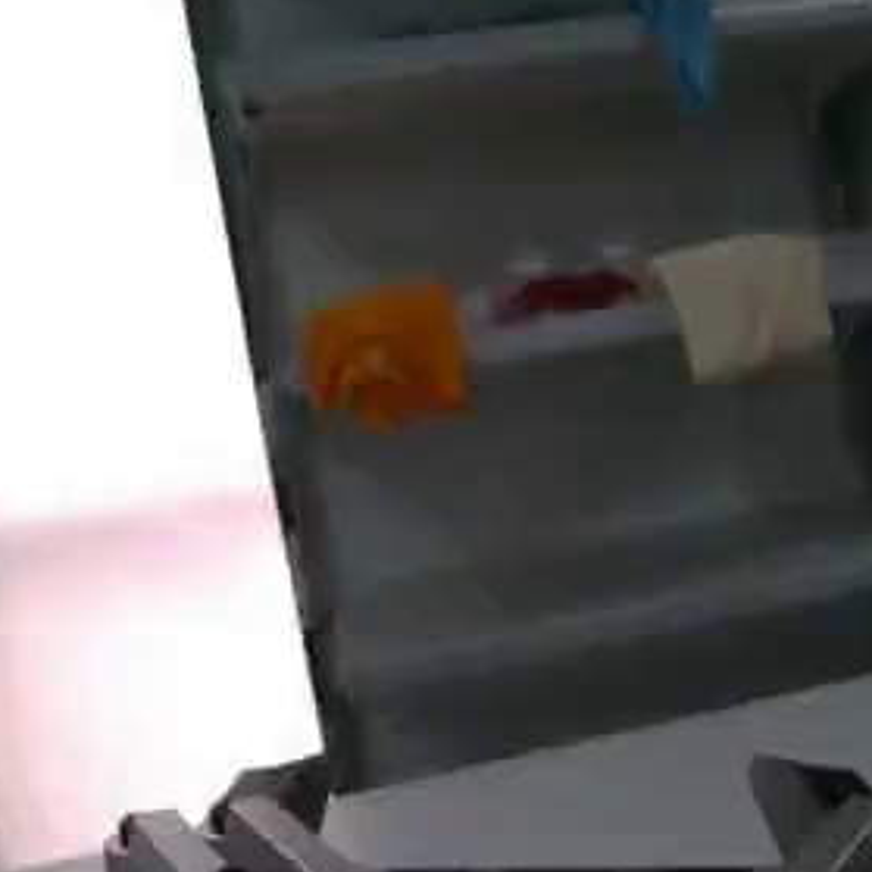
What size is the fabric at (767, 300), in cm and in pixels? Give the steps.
Real span ≈ 18.8 cm
Opposite edges: (678, 320), (822, 288)
Apparent span = √((822 − 678)² + (320 − 288)²) = 148 px
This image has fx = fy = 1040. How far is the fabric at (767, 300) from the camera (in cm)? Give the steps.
Distance = focal length × real span / apparent span = 1040 × 18.8 / 148 = 132.1 cm
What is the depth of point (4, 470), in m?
1.71
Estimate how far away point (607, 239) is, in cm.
161.2
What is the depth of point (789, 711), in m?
0.71
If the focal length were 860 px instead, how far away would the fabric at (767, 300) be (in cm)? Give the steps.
Distance = focal length × real span / apparent span = 860 × 18.8 / 148 = 109.2 cm
